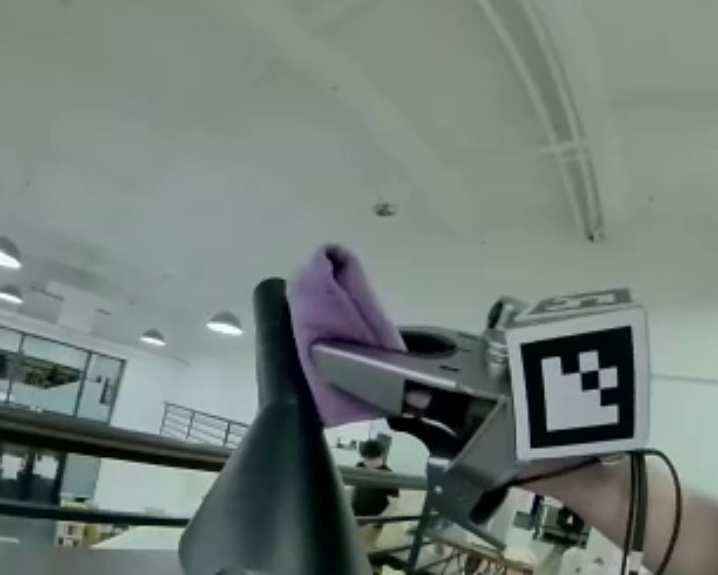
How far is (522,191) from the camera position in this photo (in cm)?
368.2

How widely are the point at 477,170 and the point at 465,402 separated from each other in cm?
364.7

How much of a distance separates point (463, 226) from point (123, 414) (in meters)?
6.643

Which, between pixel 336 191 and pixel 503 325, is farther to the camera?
pixel 336 191

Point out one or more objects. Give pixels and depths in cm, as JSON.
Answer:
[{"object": "lamp", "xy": [285, 475], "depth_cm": 20.0}, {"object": "cloth", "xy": [348, 303], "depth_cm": 23.1}]

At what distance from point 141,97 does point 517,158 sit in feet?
10.572

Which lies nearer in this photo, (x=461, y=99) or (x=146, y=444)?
(x=146, y=444)

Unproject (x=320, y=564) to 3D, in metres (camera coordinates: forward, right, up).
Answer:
(0.170, -0.011, -0.160)

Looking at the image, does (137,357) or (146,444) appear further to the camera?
(137,357)

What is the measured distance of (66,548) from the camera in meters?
0.407

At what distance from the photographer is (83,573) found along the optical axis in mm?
354

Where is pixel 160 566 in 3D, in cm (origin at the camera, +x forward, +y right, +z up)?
(50.2, -38.0, -58.0)

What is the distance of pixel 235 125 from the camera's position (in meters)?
3.085

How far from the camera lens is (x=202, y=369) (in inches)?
260.79

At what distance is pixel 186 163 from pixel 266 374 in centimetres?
376.7

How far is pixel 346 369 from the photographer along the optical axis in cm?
22.4

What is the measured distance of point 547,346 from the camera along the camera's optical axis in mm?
163

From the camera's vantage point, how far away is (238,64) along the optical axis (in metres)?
2.588
